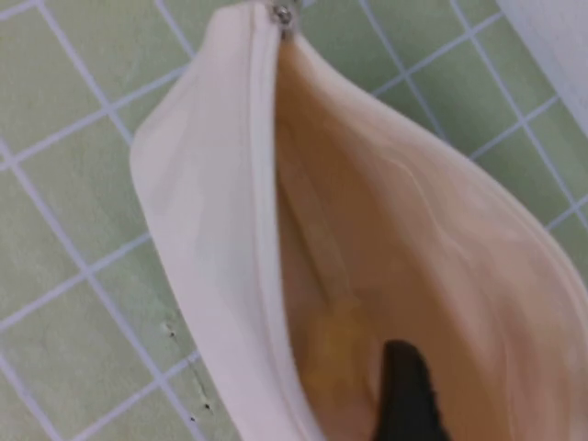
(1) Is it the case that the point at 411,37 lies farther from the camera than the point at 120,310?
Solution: yes
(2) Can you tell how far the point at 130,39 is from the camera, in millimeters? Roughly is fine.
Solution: 232mm
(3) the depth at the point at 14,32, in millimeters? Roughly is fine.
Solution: 219mm
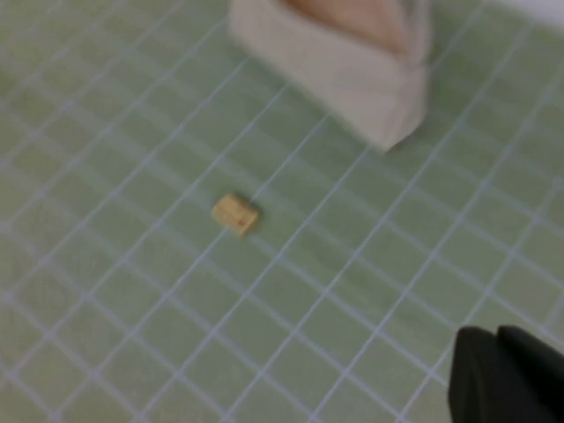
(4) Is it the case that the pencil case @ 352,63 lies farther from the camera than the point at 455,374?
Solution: yes
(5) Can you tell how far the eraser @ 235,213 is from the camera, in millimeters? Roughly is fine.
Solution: 444mm
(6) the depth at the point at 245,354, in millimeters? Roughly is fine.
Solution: 409mm
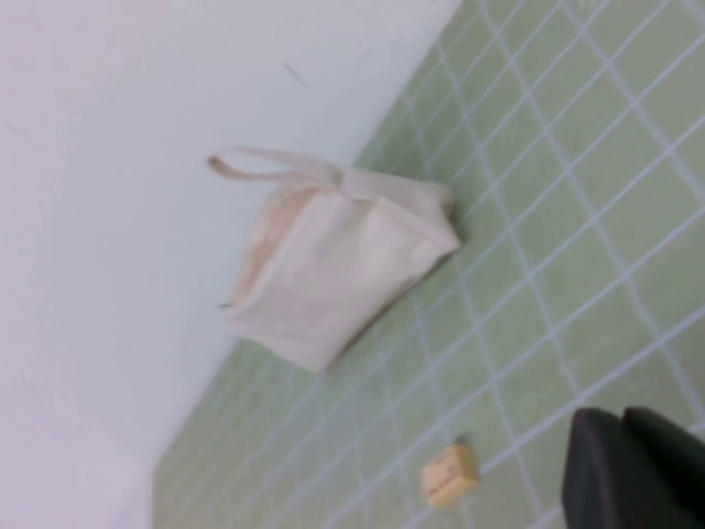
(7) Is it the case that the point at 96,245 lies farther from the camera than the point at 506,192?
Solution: yes
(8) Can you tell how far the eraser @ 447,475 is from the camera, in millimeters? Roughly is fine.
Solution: 380mm
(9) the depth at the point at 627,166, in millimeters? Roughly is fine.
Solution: 339mm
